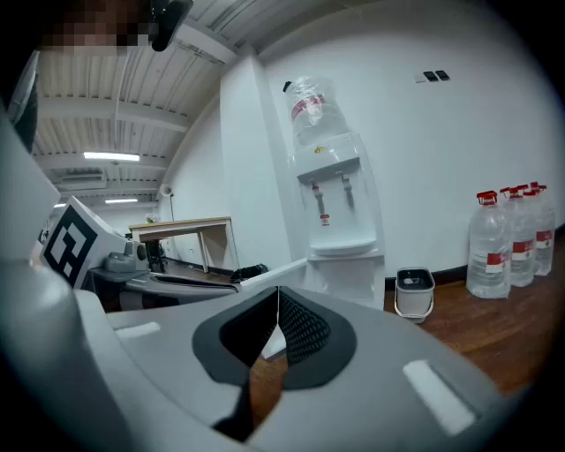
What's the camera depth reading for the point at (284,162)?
About 33.1 inches

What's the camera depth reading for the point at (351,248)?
About 15.5 inches

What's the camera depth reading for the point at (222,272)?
About 61.9 inches

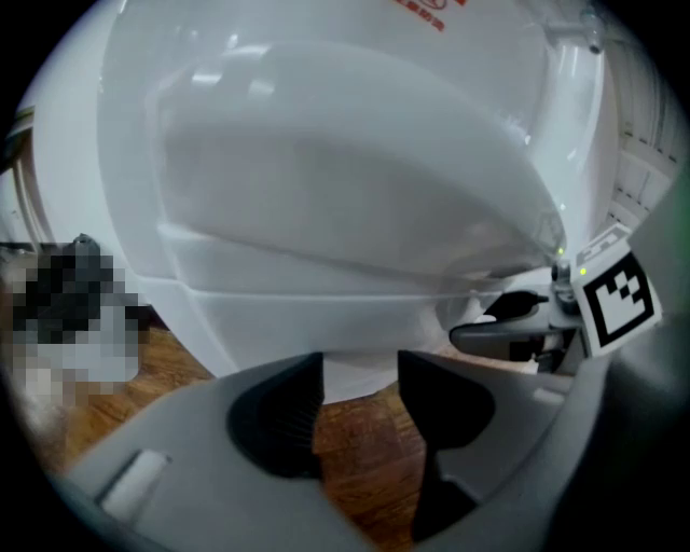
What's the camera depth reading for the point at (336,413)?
About 11.1 inches

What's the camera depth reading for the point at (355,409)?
About 11.6 inches

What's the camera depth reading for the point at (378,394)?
About 13.1 inches

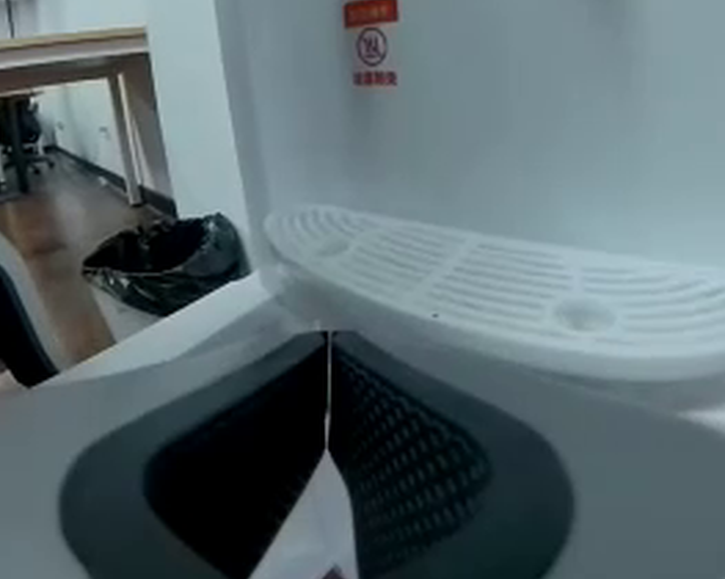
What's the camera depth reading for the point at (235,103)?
About 8.4 inches

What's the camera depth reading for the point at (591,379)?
About 4.7 inches

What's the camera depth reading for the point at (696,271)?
About 4.7 inches

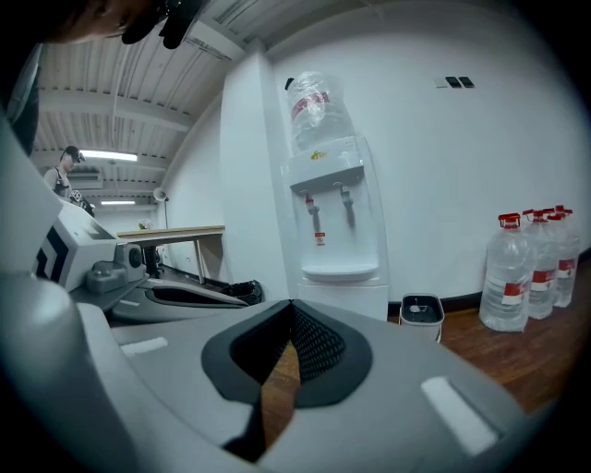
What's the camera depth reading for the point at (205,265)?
About 66.6 inches

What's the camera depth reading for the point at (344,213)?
About 15.8 inches

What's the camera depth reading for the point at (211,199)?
About 61.2 inches

